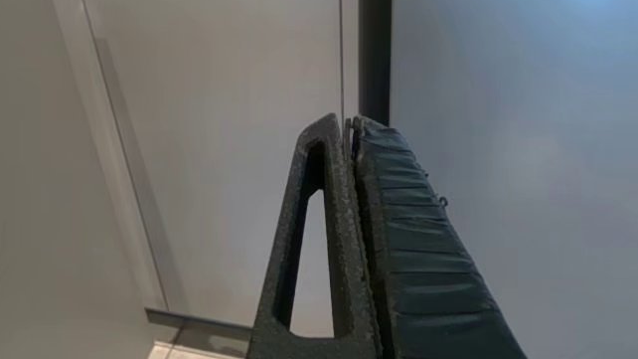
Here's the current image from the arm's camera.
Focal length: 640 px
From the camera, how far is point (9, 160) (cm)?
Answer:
62.5
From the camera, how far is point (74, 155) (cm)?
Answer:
73.4
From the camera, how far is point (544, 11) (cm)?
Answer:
51.2
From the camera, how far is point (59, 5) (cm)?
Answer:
72.8
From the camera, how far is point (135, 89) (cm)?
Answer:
77.2
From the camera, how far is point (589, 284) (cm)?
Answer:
67.5
